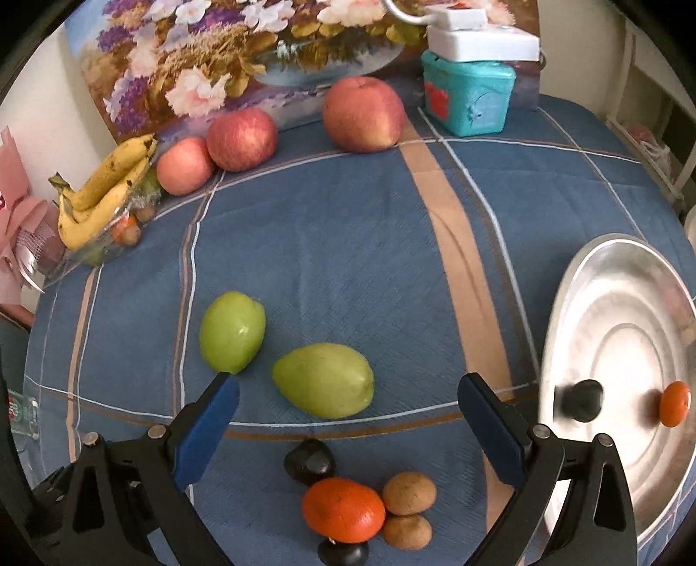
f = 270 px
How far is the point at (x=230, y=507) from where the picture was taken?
120 mm

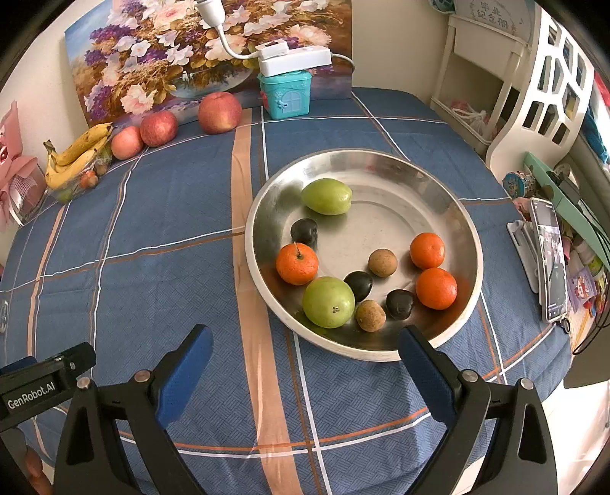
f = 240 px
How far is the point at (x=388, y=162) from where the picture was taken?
253 mm

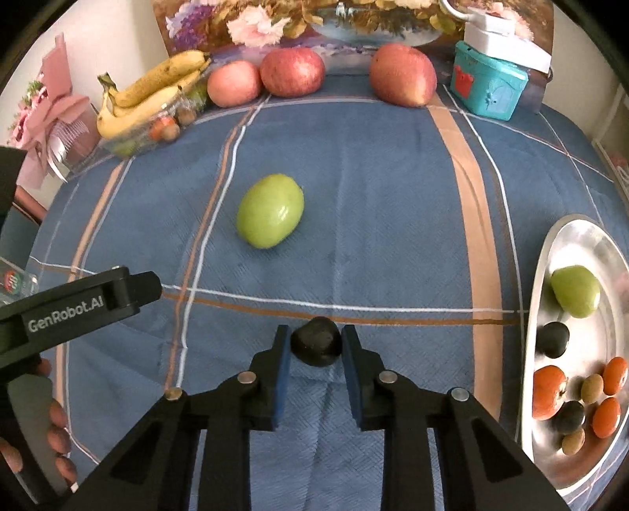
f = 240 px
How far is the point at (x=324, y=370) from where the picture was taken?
128 mm

